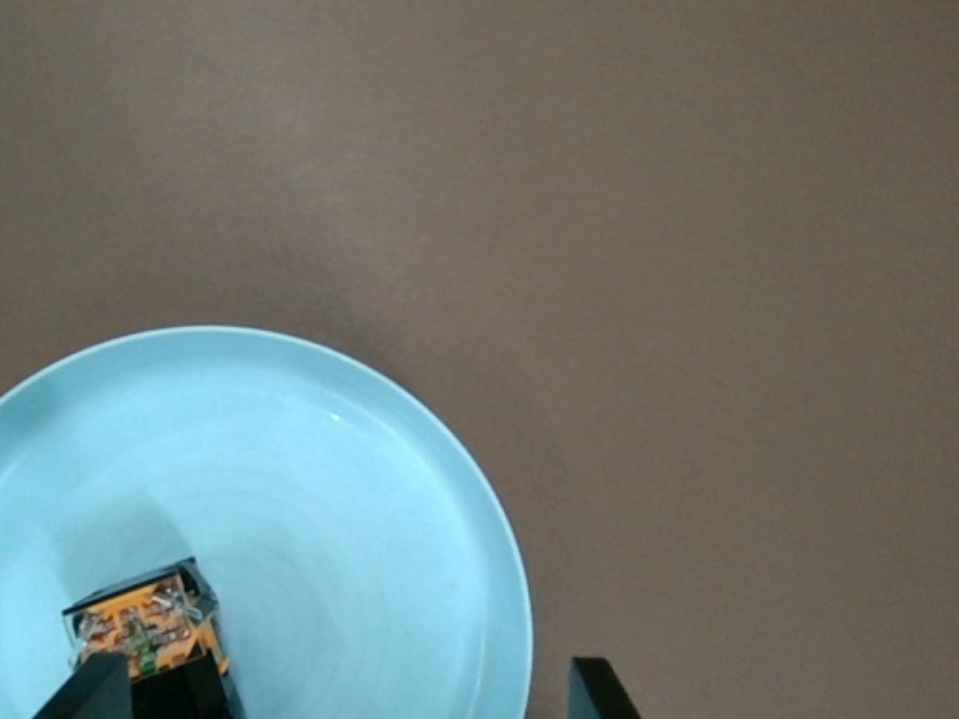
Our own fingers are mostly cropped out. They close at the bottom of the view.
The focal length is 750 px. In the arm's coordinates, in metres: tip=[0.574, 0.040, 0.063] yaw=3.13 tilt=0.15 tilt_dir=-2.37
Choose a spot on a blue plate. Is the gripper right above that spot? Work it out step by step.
Blue plate: at (344, 527)
Where the gripper would land: (340, 621)
Error right in the picture ≈ 0.002 m
Error up in the picture ≈ 0.029 m
Picture right, in the arm's axes = (cos(yaw), sin(yaw)) = (cos(3.13), sin(3.13)) = (-1.000, 0.012)
Picture up, in the arm's axes = (-sin(yaw), cos(yaw)) = (-0.012, -1.000)
Move = error right * picture right + error up * picture up = 0.002 * (-1.000, 0.012) + 0.029 * (-0.012, -1.000) = (-0.002, -0.029) m
Goal = tip + move = (0.574, 0.040) + (-0.002, -0.029) = (0.572, 0.011) m
Distance to move = sqrt((-0.002)^2 + (-0.029)^2) = 0.029 m
Lined up (within 0.02 m)? 0.029 >= 0.02, so no
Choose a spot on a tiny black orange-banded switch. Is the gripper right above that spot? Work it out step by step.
Tiny black orange-banded switch: at (156, 618)
Where the gripper would land: (340, 621)
Error right in the picture ≈ -0.051 m
Error up in the picture ≈ 0.008 m
Picture right, in the arm's axes = (cos(yaw), sin(yaw)) = (cos(3.13), sin(3.13)) = (-1.000, 0.012)
Picture up, in the arm's axes = (-sin(yaw), cos(yaw)) = (-0.012, -1.000)
Move = error right * picture right + error up * picture up = -0.051 * (-1.000, 0.012) + 0.008 * (-0.012, -1.000) = (0.051, -0.009) m
Goal = tip + move = (0.574, 0.040) + (0.051, -0.009) = (0.625, 0.031) m
Distance to move = sqrt(0.051^2 + (-0.009)^2) = 0.052 m
Lined up (within 0.02 m)? 0.052 >= 0.02, so no
